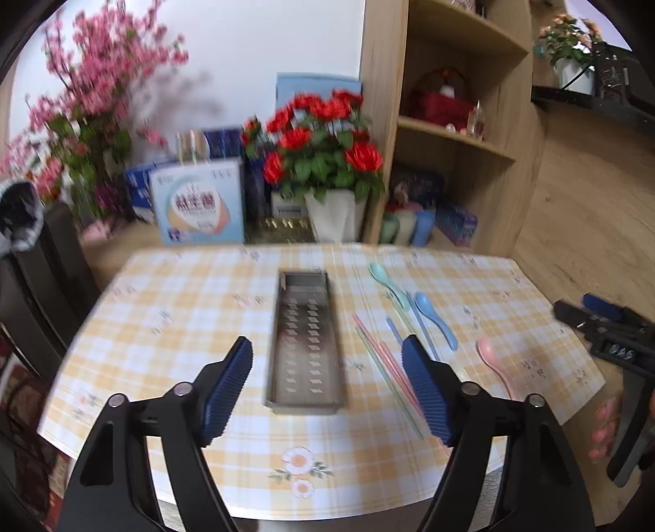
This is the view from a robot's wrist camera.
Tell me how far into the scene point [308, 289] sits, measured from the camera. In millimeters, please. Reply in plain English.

It's roughly 512 millimeters from the lens.

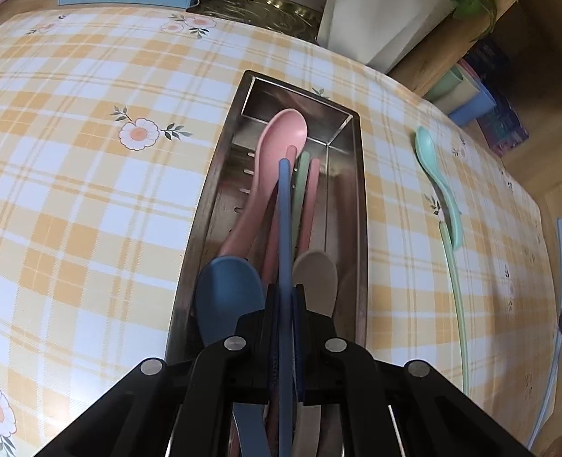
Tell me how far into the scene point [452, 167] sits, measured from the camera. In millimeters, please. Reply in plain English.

It's roughly 317 millimeters from the lens.

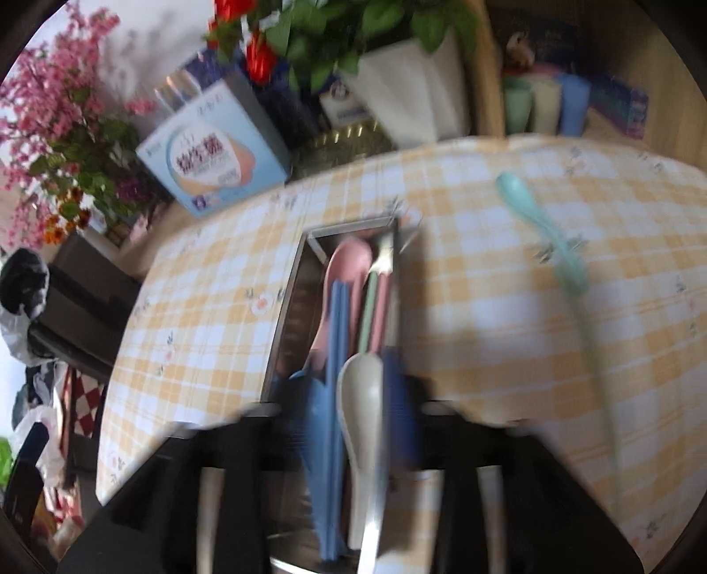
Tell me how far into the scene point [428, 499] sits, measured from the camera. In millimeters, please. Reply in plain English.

It's roughly 139 millimeters from the lens.

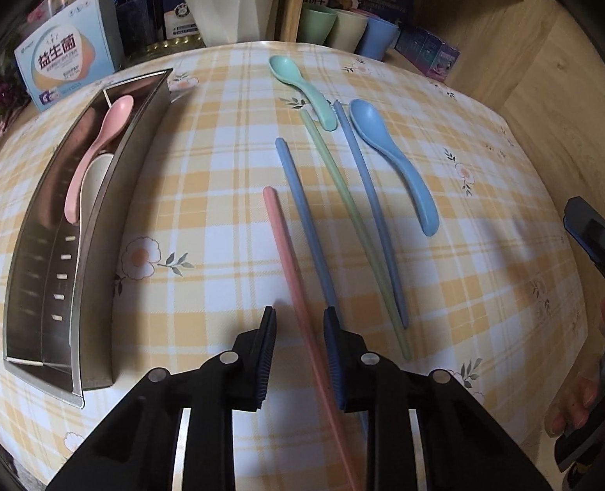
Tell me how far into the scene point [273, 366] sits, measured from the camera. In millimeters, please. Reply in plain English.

It's roughly 118 millimeters from the lens.

